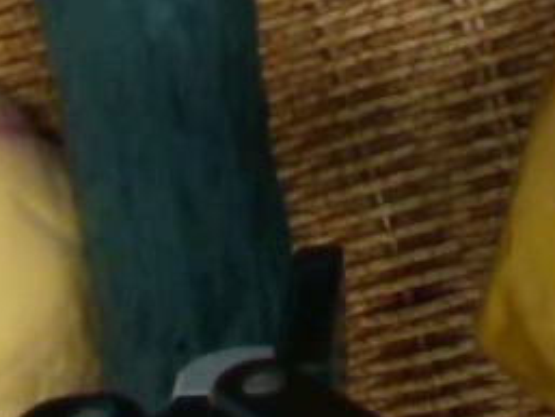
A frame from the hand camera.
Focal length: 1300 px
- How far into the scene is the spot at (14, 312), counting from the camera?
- 23 cm
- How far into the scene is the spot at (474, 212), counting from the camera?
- 26 cm
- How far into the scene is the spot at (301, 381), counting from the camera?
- 14 cm
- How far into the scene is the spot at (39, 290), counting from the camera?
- 23 cm
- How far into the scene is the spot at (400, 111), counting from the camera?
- 26 cm
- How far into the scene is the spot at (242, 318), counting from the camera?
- 22 cm
